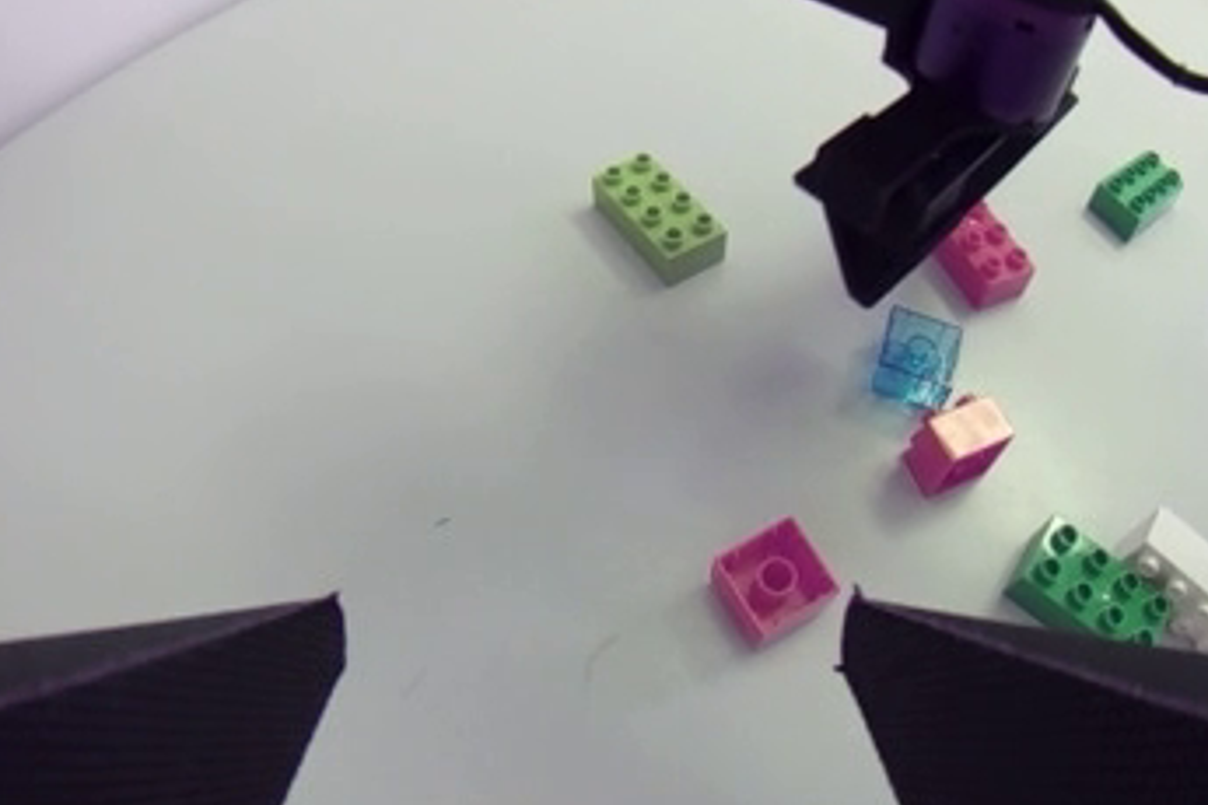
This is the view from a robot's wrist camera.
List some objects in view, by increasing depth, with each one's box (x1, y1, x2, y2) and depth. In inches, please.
green toy brick: [1005, 518, 1169, 644]; 9.6 in
pink toy brick: [903, 396, 1015, 497]; 10.3 in
pink toy brick: [711, 518, 837, 648]; 10.3 in
translucent blue toy brick: [872, 304, 963, 410]; 11.4 in
pink toy brick: [935, 203, 1033, 308]; 12.6 in
light green toy brick: [1089, 150, 1183, 242]; 13.1 in
green toy brick: [592, 154, 728, 284]; 13.1 in

